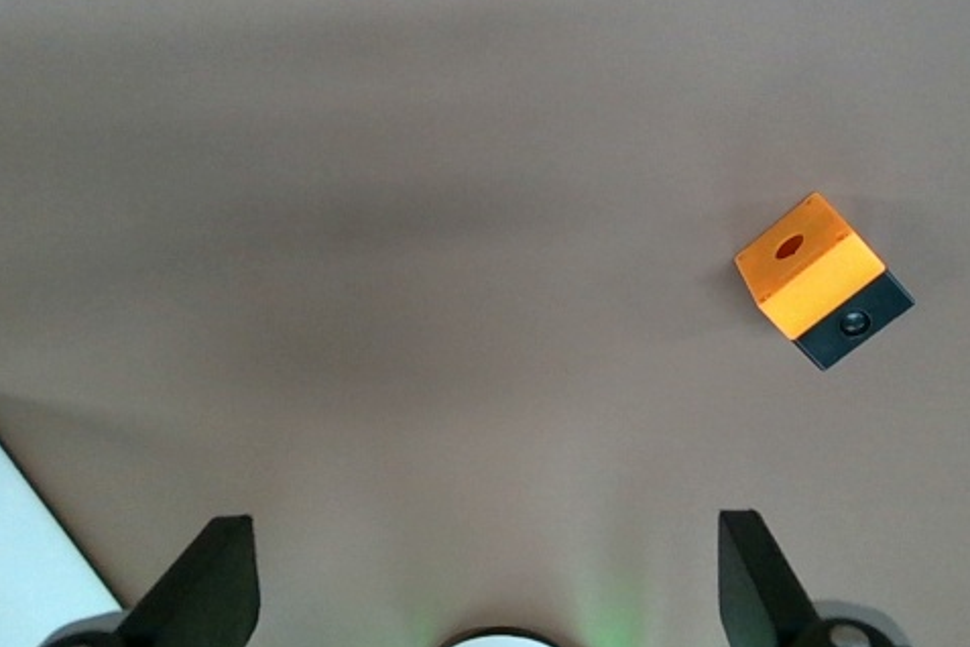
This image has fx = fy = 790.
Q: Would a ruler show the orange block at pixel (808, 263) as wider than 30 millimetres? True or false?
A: true
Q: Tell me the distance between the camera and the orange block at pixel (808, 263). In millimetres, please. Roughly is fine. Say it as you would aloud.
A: four hundred sixty-three millimetres
